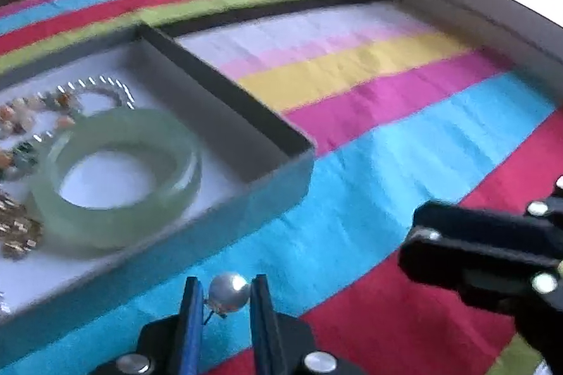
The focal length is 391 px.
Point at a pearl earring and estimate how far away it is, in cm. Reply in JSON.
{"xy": [230, 292], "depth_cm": 12.3}
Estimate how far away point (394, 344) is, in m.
0.13
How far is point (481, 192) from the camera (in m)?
0.19
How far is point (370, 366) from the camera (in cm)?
12.6
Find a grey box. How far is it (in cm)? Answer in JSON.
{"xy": [102, 288], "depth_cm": 12.7}
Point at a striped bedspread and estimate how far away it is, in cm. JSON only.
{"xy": [419, 108], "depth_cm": 24.2}
